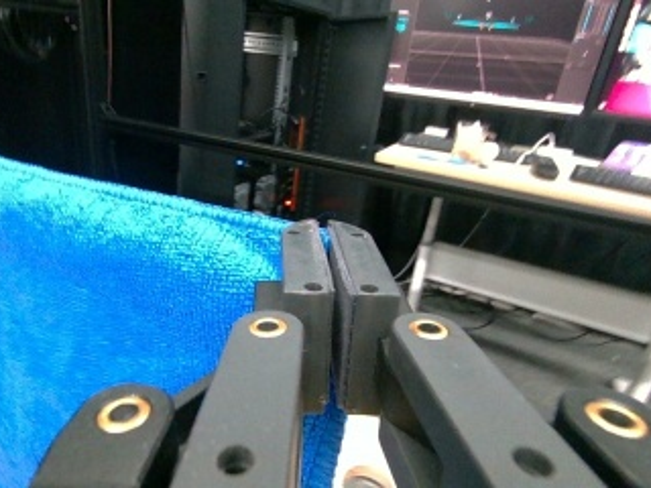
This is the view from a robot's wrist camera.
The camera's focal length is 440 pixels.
true distance the spot at pixel <475, 102> to the spot at pixel <385, 247>	0.81 meters
depth to the spot at pixel <112, 49>	1.29 meters
the spot at pixel <430, 165> depth (from camera)	1.12 meters
the spot at pixel <544, 76> to the spot at pixel <430, 165> straight line	0.52 meters
lens-to-spot at pixel <544, 76> distance	1.33 meters
foreground pick, the spot at pixel <324, 84> vs the spot at pixel <411, 153>	the spot at pixel <411, 153>
measured distance the spot at pixel <324, 84> to the spot at pixel <411, 153>	0.81 meters
